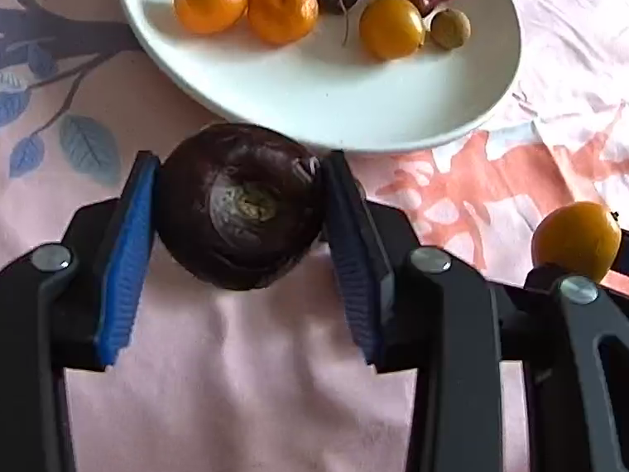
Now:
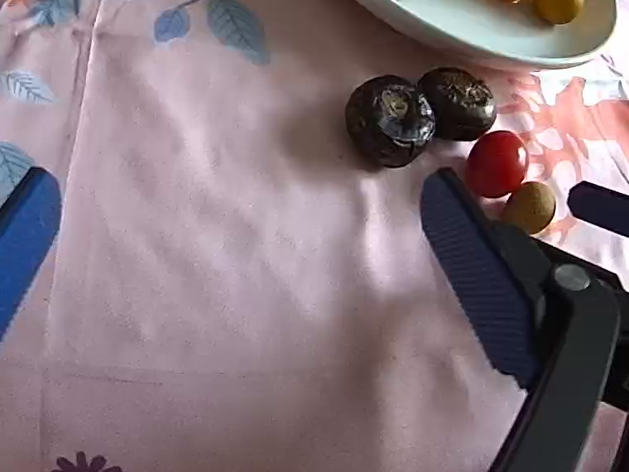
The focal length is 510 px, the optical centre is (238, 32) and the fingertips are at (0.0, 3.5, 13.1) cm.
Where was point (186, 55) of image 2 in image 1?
[40, 187]
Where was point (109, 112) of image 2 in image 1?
out of view
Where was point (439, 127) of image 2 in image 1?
[304, 227]
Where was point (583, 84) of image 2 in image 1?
[485, 136]
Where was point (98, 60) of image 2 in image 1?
out of view
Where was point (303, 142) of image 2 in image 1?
[157, 264]
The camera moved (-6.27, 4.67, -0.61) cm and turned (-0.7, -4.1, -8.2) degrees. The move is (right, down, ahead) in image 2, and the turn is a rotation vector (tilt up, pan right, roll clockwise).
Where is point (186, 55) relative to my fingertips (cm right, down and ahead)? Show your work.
Match in image 1: (40, 187)
Lens distortion: too large to triangulate
Depth ≈ 23.2 cm
Right of the camera = (x − centre x) × depth ÷ focal length = (186 − 238) × 23.2 ÷ 510 = -2.4 cm
Down from the camera = (y − centre y) × depth ÷ focal length = (55 − 32) × 23.2 ÷ 510 = 1.0 cm
Offset = (right, down, depth) − fingertips = (-2.4, 1.0, 23.2) − (0.0, 3.5, 13.1) = (-2.4, -2.5, 10.1) cm
If I closed now, would that point be between the fingertips? no
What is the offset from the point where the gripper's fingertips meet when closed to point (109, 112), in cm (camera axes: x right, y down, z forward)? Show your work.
Match in image 1: out of view, so can't triangulate
Depth ≈ 20.5 cm
Right of the camera ≈ -5.4 cm
Down from the camera ≈ 3.3 cm
Offset = (right, down, depth) − fingertips = (-5.4, 3.3, 20.5) − (0.0, 3.5, 13.1) = (-5.4, -0.2, 7.4) cm
If I closed now, would that point be between the fingertips? no
